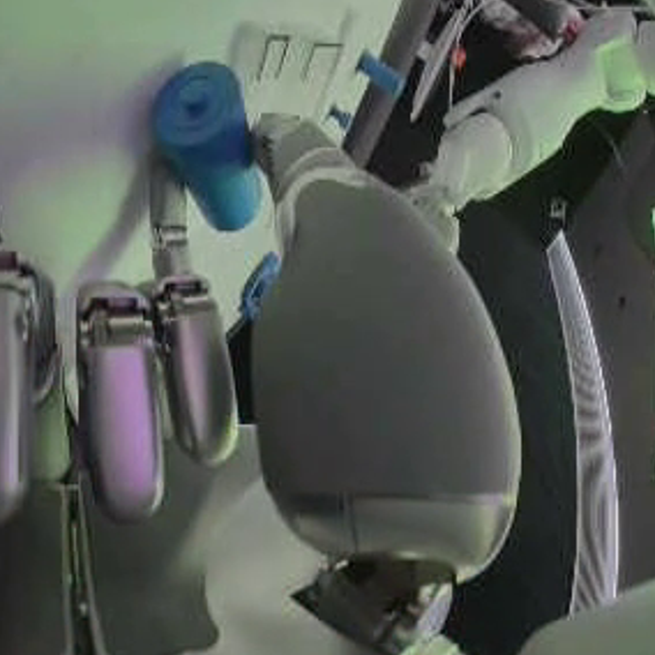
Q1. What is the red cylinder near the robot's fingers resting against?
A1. The cylinder is blue, not red.

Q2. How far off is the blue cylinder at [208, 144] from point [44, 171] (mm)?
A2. 56 millimetres.

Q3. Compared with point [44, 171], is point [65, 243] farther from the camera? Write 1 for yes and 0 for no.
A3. 1

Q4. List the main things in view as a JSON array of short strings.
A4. ["robot hand with metallic fingers", "blue cylinder", "pale surface", "light-coloured robot arm", "small blue pieces", "curved pale strip"]

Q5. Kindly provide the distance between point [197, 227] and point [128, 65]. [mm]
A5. 109 millimetres.

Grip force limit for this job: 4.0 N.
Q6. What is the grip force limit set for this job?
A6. 4.0 N

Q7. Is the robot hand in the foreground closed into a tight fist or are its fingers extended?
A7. Its fingers are extended rather than closed into a tight fist.

